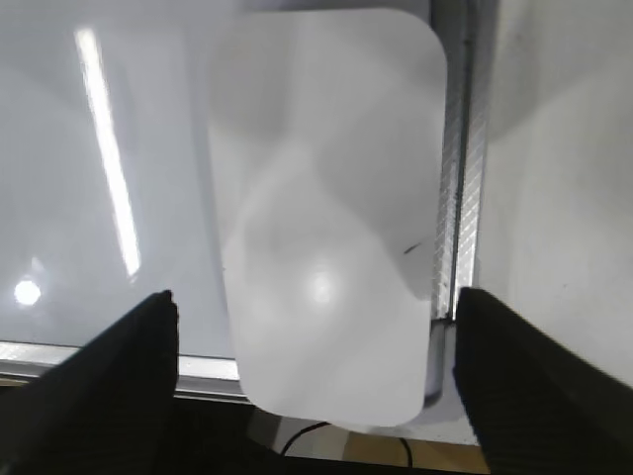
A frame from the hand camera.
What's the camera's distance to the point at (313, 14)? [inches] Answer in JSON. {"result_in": 4.7}
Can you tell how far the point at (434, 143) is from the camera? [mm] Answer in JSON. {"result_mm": 121}
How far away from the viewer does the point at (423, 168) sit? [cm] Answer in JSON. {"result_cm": 12.4}
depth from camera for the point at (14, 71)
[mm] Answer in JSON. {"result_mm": 171}
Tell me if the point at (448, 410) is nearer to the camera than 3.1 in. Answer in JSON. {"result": false}
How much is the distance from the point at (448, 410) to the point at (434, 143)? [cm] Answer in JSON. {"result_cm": 11.1}
